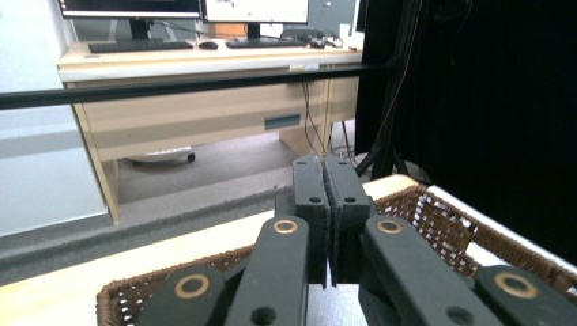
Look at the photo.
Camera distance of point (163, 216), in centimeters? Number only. 148.2
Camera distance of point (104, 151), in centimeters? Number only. 128.4
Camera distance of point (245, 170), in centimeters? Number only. 189.0
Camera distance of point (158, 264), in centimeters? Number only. 43.7
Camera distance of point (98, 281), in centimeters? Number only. 40.8
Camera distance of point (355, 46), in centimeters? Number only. 167.4
